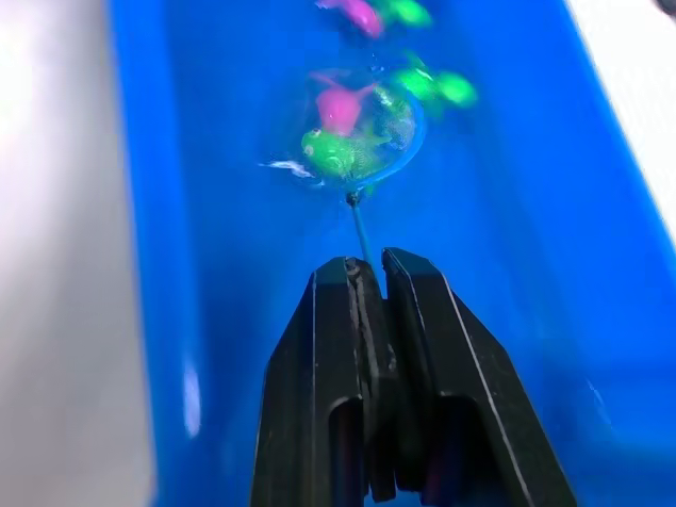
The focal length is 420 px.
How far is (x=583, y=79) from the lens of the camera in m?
0.165

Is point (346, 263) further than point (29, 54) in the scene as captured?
No

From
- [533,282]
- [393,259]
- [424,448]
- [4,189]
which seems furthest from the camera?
[533,282]

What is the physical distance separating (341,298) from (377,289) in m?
0.011

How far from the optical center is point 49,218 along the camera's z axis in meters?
0.127

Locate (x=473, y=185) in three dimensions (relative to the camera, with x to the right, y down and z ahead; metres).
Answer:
(0.062, -0.031, 0.189)

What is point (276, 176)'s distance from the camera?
15.7 centimetres

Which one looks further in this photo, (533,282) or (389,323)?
(533,282)

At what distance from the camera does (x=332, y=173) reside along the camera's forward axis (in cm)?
15.1

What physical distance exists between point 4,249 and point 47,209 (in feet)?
0.054

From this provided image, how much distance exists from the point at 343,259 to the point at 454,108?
143 millimetres

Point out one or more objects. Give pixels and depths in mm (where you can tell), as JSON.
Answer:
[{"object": "pink fish", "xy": [338, 105], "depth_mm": 165}, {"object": "green fish", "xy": [329, 152], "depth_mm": 153}, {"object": "net", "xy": [360, 132]}]

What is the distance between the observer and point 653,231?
0.151 metres

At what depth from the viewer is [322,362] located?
0.194ft

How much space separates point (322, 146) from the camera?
0.154m

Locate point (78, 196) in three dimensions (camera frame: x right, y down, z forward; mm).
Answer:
(-82, -18, 130)

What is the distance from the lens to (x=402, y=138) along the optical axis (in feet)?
0.533
